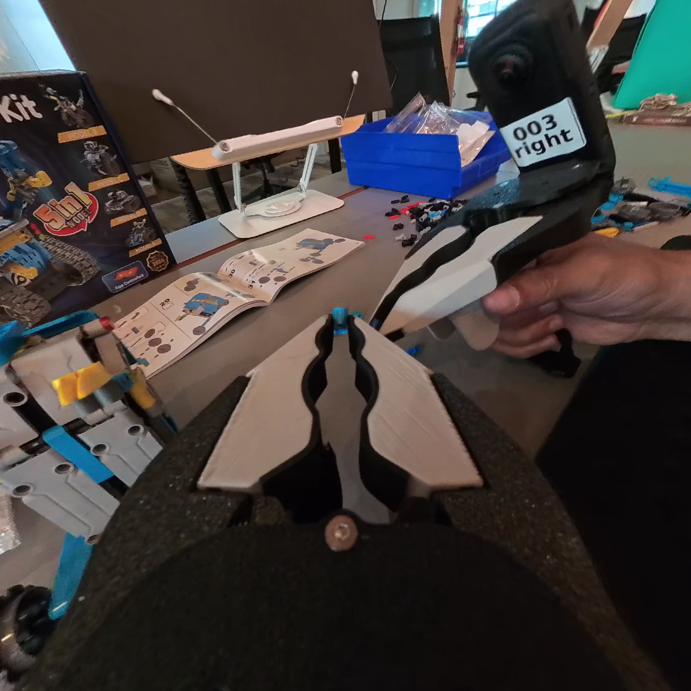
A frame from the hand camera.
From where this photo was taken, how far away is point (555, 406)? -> ~211 mm
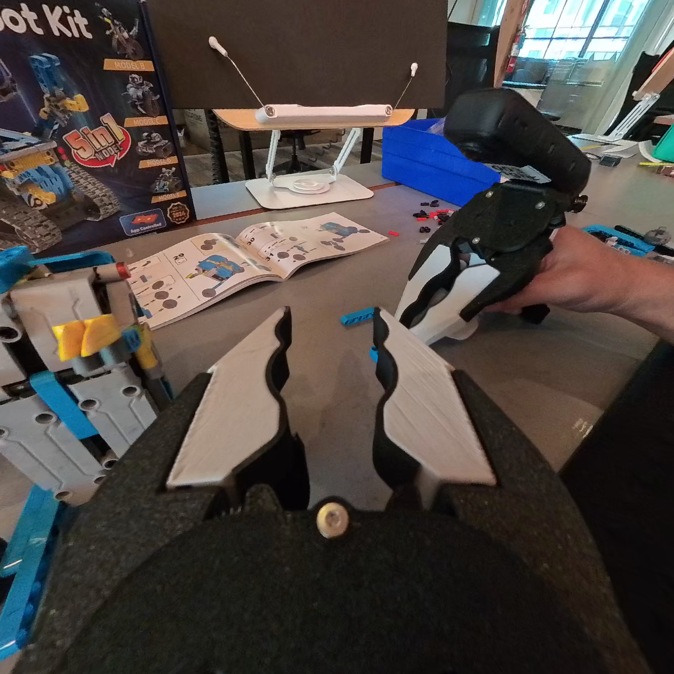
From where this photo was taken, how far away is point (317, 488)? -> ~173 mm
